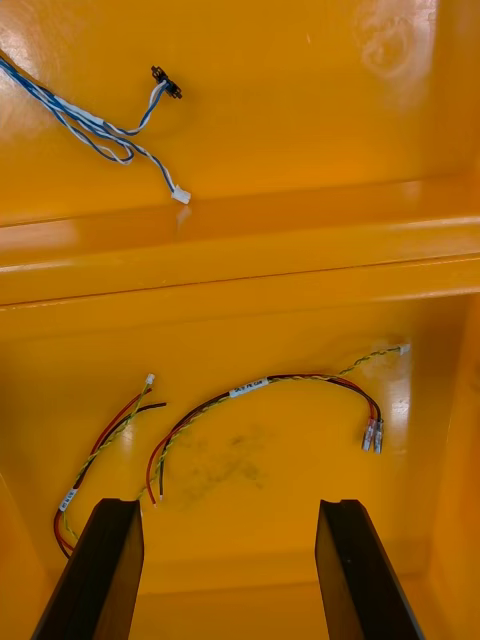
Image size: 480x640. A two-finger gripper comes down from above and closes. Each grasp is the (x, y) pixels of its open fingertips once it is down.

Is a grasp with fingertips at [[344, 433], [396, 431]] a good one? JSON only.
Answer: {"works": true}

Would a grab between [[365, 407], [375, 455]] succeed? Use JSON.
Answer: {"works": false, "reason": "slips"}

